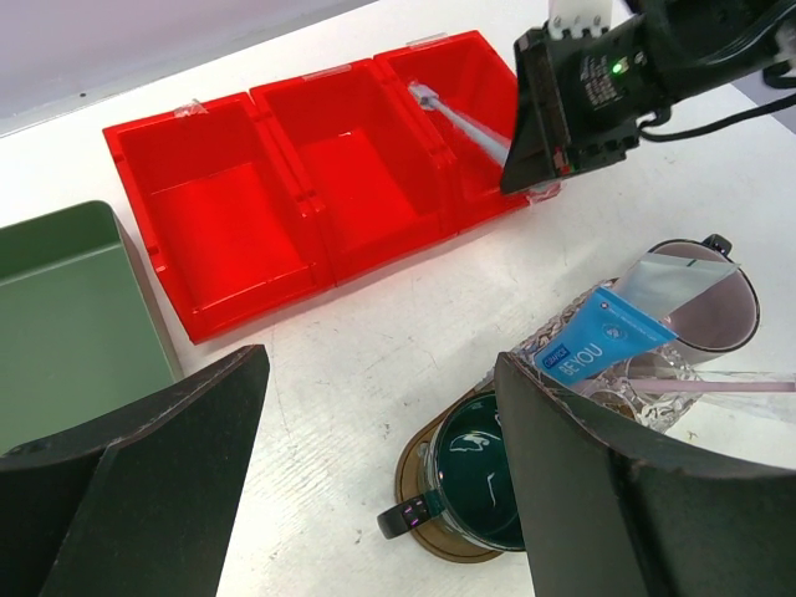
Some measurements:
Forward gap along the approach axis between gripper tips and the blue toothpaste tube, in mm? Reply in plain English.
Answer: The approach depth from the fingertips to the blue toothpaste tube is about 78 mm.
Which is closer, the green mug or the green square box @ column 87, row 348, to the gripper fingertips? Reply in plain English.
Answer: The fingertips lie closer to one of the green mug and the green square box: the green mug.
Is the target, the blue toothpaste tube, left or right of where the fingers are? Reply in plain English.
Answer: For alignment with the blue toothpaste tube, the direction of travel is right.
